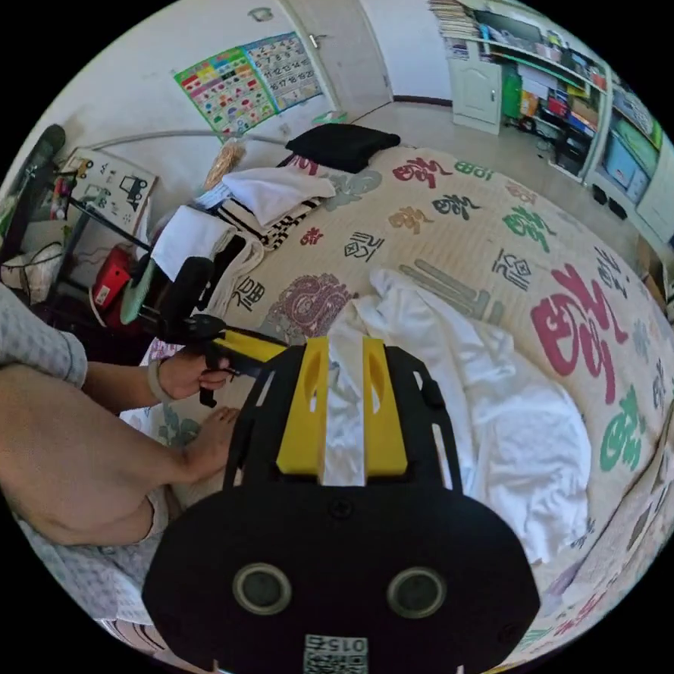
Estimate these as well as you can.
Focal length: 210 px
Prompt: Work out how far the point at 285,204 is from the camera's viewpoint. (Unit: m)
Response: 0.377 meters

Prompt: Guess how far the point at 370,157 is from the lens. (Unit: m)
Response: 0.416 meters

Prompt: Which is nearer to us in this shot, the point at 486,443 or the point at 293,280?
Response: the point at 486,443

Prompt: Which is closer to where the photo was taken from, the point at 414,333 or the point at 293,259?
Response: the point at 414,333

Prompt: Could you estimate how far the point at 468,232 is from the camera, in m?
Response: 0.287 meters

